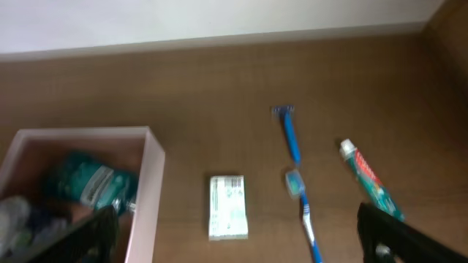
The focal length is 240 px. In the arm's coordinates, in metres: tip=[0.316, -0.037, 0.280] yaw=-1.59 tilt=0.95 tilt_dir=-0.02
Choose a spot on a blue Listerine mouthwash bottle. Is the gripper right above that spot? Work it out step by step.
Blue Listerine mouthwash bottle: at (83, 182)
Where the gripper would land: (232, 254)
Gap right in the image ≈ -0.230 m
Gap up in the image ≈ 0.095 m
Image right, in the arm's axes = (cos(yaw), sin(yaw)) = (cos(-1.59), sin(-1.59)) = (-0.019, -1.000)
Image up, in the arm's axes = (-sin(yaw), cos(yaw)) = (1.000, -0.019)
Move = gap right * image right + gap up * image up = -0.230 * (-0.019, -1.000) + 0.095 * (1.000, -0.019) = (0.099, 0.228) m
New position = tip + move = (0.316, -0.037) + (0.099, 0.228) = (0.415, 0.191) m
Distance to move = sqrt(0.099^2 + 0.228^2) = 0.249 m
Lined up (within 0.02 m)? 0.249 >= 0.02, so no
